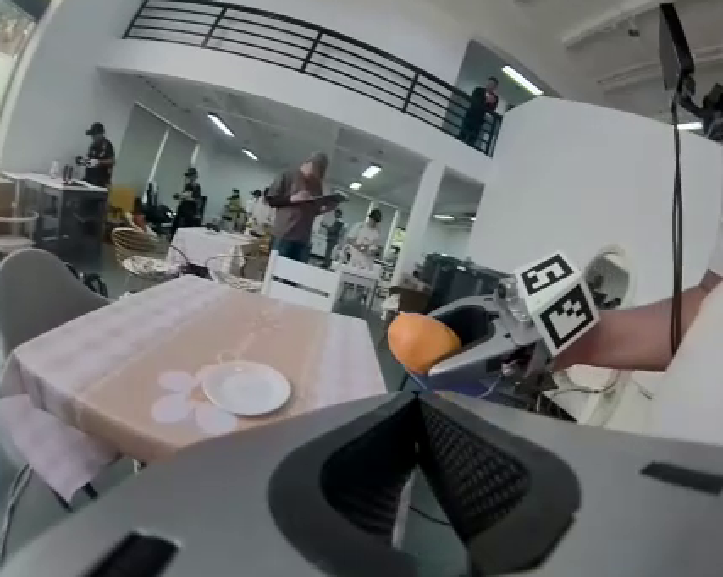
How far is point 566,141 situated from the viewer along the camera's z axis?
2049 millimetres

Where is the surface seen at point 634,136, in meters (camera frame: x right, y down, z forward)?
(2.448, -1.410, 1.275)

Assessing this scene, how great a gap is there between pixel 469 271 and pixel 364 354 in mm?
1967

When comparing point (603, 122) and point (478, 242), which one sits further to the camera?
point (478, 242)

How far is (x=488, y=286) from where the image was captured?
214.3 centimetres

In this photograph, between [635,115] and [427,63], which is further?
[427,63]

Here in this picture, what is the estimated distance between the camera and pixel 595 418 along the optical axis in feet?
3.79

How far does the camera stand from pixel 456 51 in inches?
115.56

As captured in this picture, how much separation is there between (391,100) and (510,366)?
3.98 meters

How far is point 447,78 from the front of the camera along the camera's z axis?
308.0 cm

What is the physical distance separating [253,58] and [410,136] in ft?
7.95

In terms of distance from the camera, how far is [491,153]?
3430mm

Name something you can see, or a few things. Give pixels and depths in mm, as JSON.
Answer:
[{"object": "white plate", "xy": [246, 390], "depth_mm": 447}]

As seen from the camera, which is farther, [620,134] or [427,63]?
[427,63]

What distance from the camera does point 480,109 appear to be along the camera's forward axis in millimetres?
3260

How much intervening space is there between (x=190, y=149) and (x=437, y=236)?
6.50 meters

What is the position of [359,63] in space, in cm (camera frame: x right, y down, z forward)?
(-16.8, -311.6, 284.9)

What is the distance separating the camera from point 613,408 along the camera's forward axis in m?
1.08
